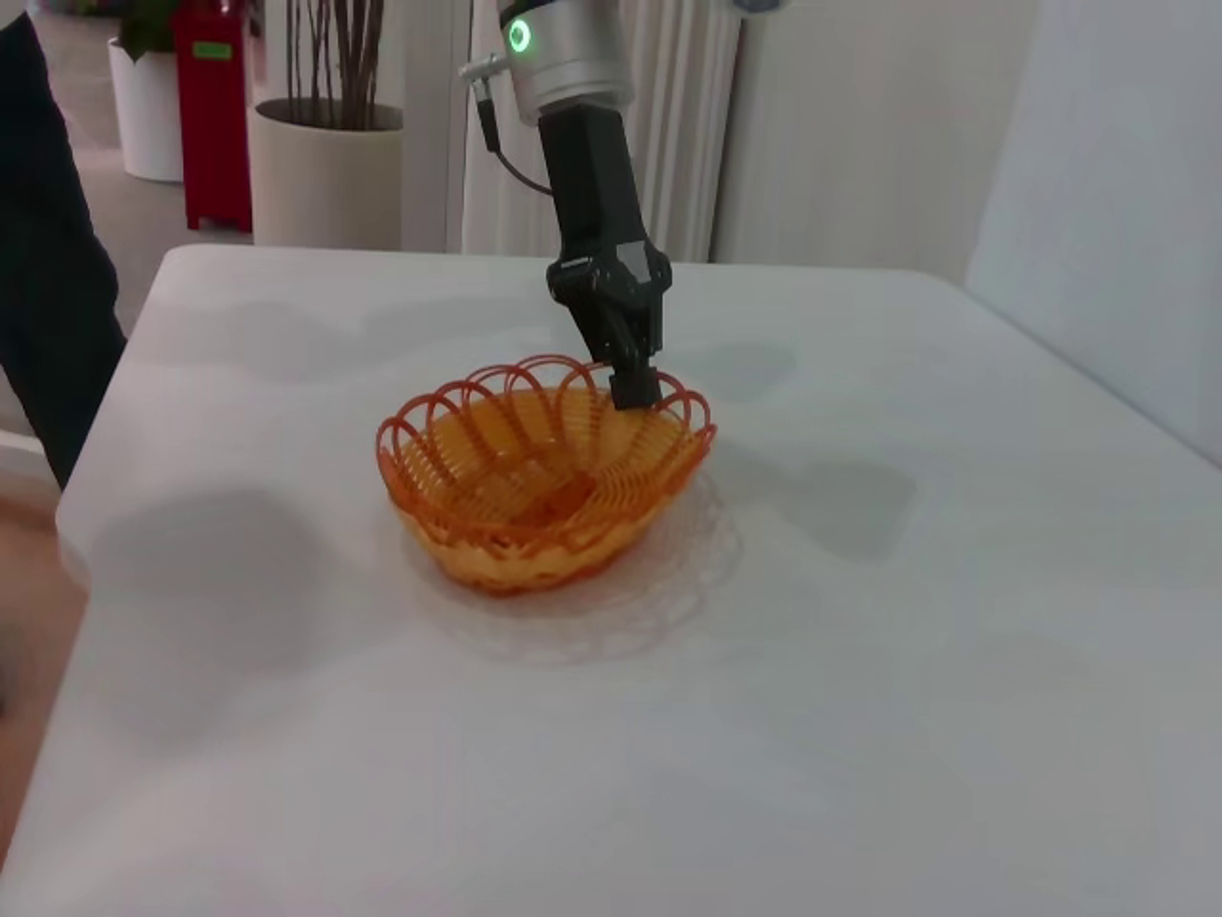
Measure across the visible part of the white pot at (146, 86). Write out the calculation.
Real span ≈ 33.6 cm
Opposite edges: (143, 58), (151, 178)
Apparent span = √((151 - 143)² + (178 - 58)²) = 120 px
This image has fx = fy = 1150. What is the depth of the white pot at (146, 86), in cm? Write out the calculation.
Distance = focal length × real span / apparent span = 1150 × 33.6 / 120 = 322.0 cm
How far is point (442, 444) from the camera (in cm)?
52.4
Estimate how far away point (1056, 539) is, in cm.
55.6
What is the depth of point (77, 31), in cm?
459.6
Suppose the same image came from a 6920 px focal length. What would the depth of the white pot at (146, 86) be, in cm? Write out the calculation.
Distance = focal length × real span / apparent span = 6920 × 33.6 / 120 = 1937.6 cm
